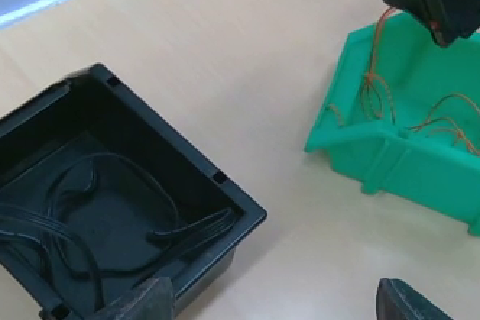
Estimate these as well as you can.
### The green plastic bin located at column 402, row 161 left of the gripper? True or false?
false

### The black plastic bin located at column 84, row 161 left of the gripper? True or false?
true

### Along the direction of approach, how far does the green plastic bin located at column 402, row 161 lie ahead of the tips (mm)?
195

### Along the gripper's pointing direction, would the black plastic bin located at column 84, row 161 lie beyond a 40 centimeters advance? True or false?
false

